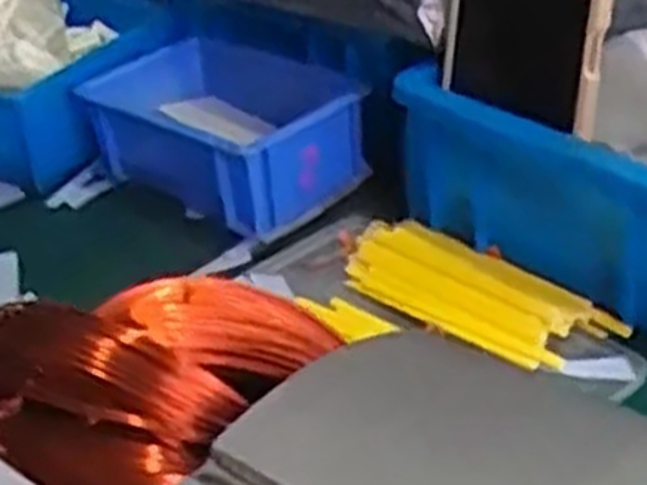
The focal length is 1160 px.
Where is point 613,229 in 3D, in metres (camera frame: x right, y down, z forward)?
(0.130, -0.006, 0.518)

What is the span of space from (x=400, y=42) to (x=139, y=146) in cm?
15.8

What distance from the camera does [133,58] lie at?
0.689 meters

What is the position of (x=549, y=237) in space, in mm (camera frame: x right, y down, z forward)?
(108, -3, 551)

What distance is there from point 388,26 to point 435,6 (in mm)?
27

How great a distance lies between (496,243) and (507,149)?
0.054m

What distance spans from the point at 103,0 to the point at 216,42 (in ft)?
0.359

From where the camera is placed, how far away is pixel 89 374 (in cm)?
22.1

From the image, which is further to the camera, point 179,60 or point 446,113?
point 179,60

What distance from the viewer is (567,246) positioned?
545 mm

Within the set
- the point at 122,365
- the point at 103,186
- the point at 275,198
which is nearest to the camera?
the point at 122,365

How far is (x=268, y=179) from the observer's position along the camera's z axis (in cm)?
58.3

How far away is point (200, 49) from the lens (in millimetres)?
697

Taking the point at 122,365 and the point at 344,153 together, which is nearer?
the point at 122,365

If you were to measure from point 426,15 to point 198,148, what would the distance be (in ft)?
0.429

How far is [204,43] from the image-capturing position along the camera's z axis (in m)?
0.689

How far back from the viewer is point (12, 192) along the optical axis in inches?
25.87

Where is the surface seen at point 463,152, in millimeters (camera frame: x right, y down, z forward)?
(67, -43, 554)

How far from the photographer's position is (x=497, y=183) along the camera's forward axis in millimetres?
556

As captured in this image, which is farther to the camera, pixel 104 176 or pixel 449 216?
pixel 104 176

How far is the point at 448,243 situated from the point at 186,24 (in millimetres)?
221

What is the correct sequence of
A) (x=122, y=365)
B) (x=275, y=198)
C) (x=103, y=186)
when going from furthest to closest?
1. (x=103, y=186)
2. (x=275, y=198)
3. (x=122, y=365)

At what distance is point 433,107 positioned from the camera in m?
0.544
